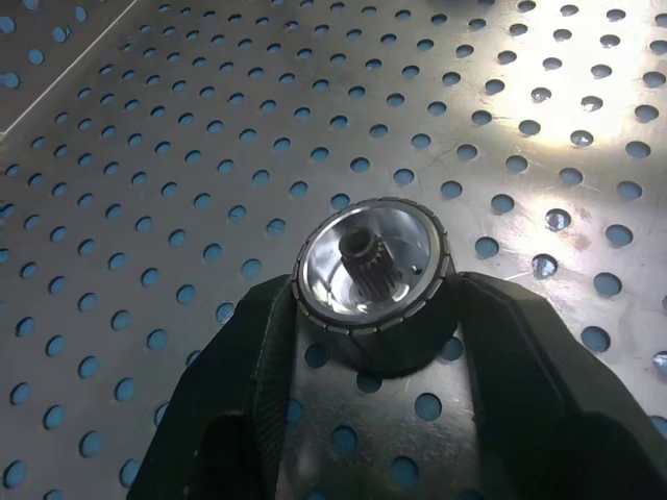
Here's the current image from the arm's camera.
(1) 100 mm: is pixel (20, 236) farther than that from the camera?
A: No B: Yes
Solution: B: Yes
(2) How far from the camera would you say pixel (352, 282) is?
A: 98 mm B: 148 mm
Solution: A: 98 mm
(3) What depth would a depth sensor at the camera report for the roller at (371, 259)?
A: 89 mm B: 342 mm C: 174 mm
Solution: A: 89 mm
(4) Judging by depth only, is pixel (248, 122) nearer to the viewer than pixel (613, 196)?
A: No B: Yes
Solution: A: No
(5) Which is closer: pixel (151, 94), pixel (28, 443)?
A: pixel (151, 94) B: pixel (28, 443)
Solution: B: pixel (28, 443)
(6) From this vantage point, how far off is pixel (113, 323)?
A: 81 mm B: 187 mm C: 123 mm
Solution: C: 123 mm
